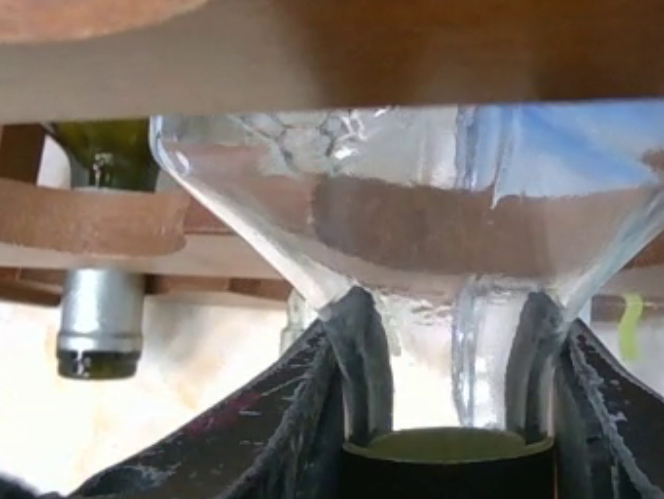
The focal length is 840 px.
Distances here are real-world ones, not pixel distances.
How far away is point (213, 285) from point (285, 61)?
9.71 inches

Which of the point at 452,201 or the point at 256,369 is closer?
the point at 452,201

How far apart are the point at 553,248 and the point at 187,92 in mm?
45

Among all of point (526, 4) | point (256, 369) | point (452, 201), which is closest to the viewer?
point (526, 4)

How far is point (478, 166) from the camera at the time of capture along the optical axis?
0.09 meters

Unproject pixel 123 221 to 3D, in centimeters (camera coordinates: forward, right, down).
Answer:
(19.4, -4.4, -0.7)

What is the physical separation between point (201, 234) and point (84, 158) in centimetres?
15.5

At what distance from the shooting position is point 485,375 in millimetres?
102

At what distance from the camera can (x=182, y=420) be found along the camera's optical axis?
0.35 meters

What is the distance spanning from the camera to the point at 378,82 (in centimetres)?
6.6

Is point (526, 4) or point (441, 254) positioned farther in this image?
point (441, 254)

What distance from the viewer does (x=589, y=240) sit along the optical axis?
9.4 cm

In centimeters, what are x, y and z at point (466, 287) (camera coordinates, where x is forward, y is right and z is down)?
(9.5, 1.5, 0.4)

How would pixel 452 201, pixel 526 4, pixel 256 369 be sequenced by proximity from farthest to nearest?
pixel 256 369 > pixel 452 201 > pixel 526 4

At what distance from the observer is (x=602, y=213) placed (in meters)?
0.09

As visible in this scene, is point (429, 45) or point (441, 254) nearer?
point (429, 45)

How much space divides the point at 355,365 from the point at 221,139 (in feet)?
0.11

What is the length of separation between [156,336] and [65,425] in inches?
2.21

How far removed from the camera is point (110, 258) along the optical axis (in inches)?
7.87

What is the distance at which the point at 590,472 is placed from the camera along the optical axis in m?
0.07

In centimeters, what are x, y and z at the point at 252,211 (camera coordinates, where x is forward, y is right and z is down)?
(10.3, -0.9, -0.5)

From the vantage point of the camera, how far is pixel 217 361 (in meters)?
0.34

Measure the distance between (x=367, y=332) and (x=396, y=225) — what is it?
0.046 feet
